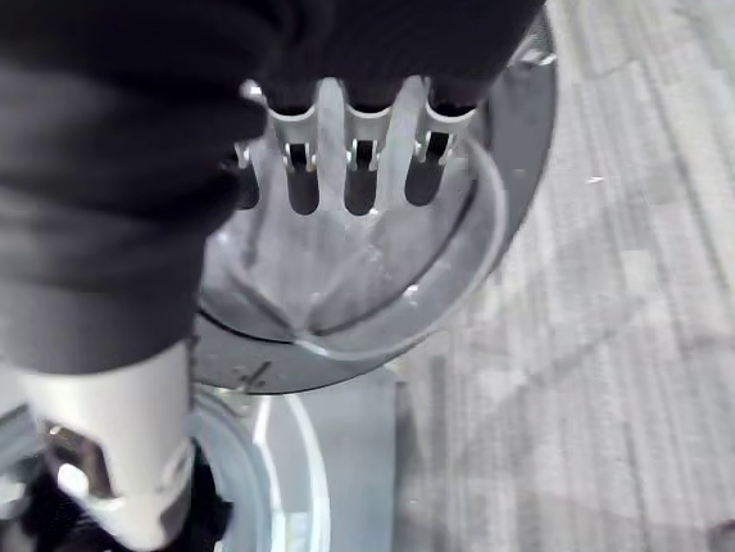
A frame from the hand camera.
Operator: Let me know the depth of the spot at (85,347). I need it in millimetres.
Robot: Its depth is about 63 millimetres.
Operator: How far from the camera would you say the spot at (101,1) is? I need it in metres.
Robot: 0.042 metres, roughly.
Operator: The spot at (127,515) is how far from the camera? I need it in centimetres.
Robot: That's 8.6 centimetres.
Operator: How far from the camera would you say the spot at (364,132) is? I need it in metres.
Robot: That's 0.148 metres.
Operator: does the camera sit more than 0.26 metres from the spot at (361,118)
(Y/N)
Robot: N
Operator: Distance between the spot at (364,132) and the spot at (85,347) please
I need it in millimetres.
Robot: The distance is about 115 millimetres.
